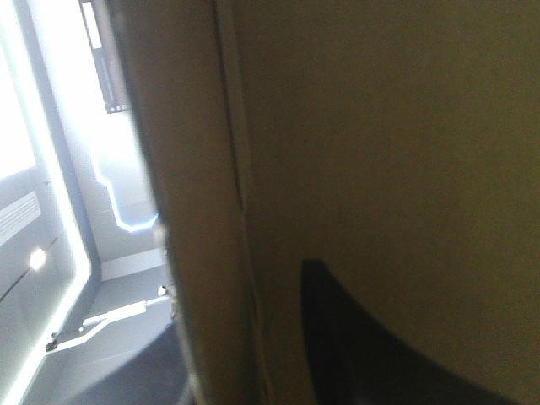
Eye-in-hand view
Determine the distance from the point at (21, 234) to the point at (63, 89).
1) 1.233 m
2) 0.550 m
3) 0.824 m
1
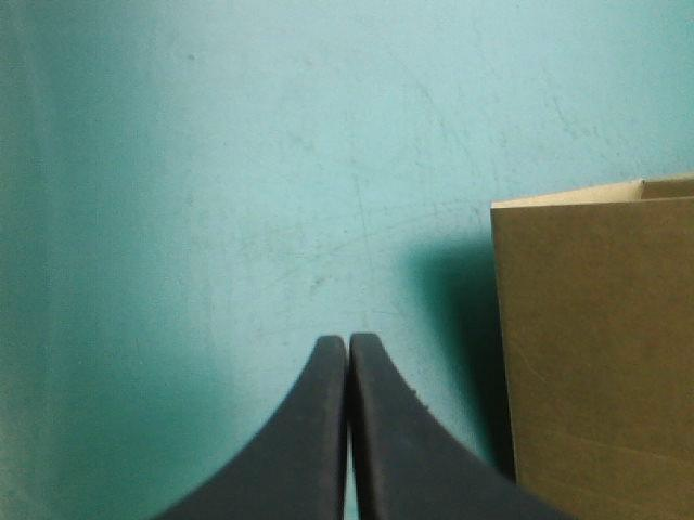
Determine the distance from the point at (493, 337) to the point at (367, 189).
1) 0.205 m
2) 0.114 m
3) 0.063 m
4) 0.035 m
2
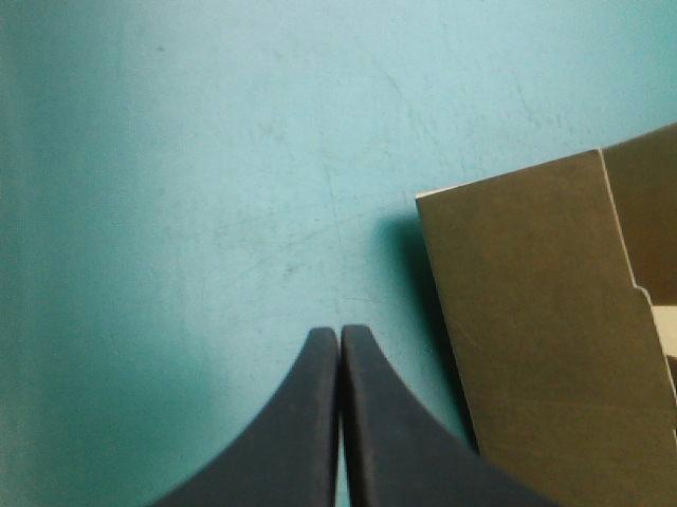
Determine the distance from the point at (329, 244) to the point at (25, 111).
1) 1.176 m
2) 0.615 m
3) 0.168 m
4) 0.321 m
3
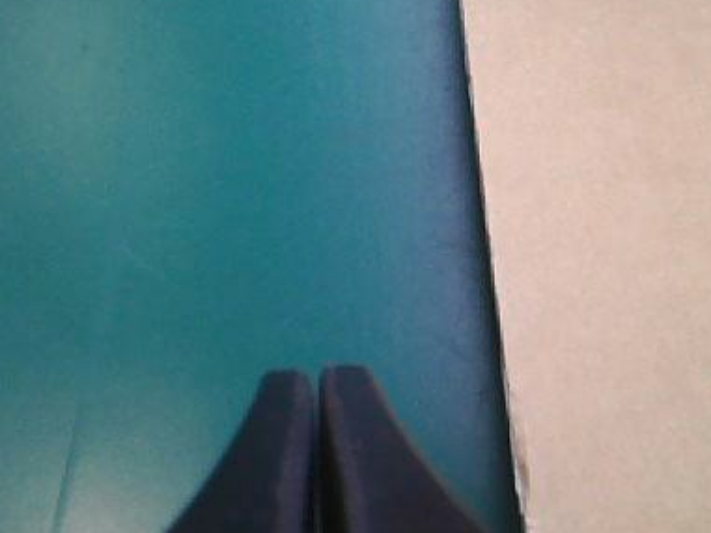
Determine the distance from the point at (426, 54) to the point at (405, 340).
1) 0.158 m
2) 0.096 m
2
